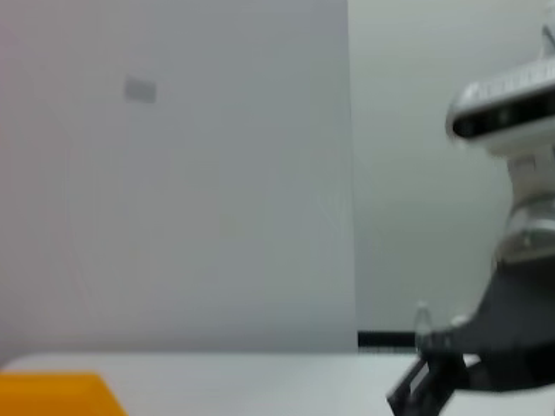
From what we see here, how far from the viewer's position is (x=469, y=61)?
228.6 centimetres

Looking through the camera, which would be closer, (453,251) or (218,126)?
(218,126)

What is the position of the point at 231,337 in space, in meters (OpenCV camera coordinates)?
(-0.046, 0.130, 0.863)

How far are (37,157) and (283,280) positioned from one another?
0.266 metres

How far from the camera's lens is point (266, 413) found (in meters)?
0.692

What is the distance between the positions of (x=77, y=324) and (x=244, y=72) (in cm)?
30.4

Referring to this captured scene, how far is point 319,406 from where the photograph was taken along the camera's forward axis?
698mm

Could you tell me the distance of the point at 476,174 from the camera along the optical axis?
233.2 cm

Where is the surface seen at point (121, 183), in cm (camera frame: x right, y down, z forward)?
(-15.1, -2.4, 84.2)

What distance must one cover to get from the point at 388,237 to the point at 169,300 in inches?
62.38

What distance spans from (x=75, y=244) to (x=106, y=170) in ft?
0.267

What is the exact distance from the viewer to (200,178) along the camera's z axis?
0.835m

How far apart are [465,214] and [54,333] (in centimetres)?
165.7

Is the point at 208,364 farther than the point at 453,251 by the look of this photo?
No

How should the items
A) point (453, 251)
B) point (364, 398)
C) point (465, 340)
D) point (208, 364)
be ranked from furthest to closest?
point (453, 251)
point (208, 364)
point (364, 398)
point (465, 340)

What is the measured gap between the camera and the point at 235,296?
2.803 feet

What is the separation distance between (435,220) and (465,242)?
0.342ft

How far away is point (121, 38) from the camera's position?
815 millimetres

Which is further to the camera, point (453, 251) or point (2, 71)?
point (453, 251)

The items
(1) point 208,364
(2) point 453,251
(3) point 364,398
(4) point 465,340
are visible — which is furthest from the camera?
(2) point 453,251

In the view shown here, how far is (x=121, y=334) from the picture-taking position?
87.2 centimetres

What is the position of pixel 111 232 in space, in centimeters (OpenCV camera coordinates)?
(-16.3, 2.4, 85.2)

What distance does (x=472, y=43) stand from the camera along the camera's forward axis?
7.476ft
